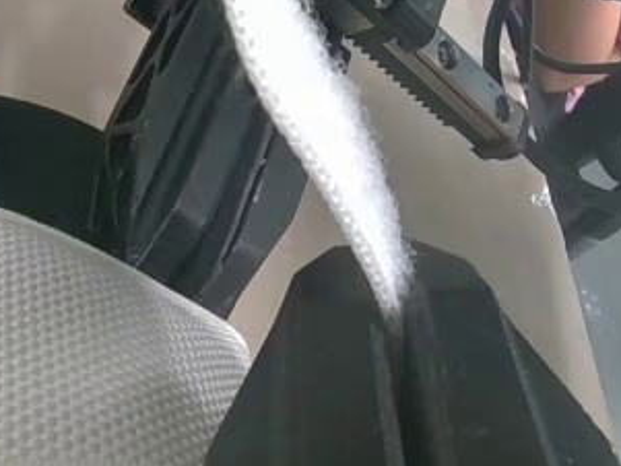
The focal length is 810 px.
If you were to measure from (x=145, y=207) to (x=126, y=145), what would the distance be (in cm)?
1.7

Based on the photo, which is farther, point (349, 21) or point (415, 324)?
point (349, 21)

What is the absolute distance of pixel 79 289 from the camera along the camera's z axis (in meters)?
0.10

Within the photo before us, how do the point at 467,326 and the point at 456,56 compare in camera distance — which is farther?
the point at 456,56

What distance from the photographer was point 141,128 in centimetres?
12.6

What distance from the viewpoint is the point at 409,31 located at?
136 millimetres

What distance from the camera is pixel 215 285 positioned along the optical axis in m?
0.12

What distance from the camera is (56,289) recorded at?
4.01 inches

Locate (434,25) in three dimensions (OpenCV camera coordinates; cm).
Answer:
(2.1, -3.5, 13.8)

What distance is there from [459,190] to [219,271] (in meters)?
0.22

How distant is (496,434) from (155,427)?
46 mm

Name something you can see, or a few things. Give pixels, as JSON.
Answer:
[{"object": "white strap", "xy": [281, 77]}]

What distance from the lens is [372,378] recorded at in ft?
0.21

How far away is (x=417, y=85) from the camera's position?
15.8 cm

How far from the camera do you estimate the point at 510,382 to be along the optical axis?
0.215 ft

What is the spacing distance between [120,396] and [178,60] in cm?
5.8

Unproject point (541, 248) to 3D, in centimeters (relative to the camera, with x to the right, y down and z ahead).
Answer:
(9.6, 0.6, 33.8)

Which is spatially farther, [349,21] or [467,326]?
[349,21]
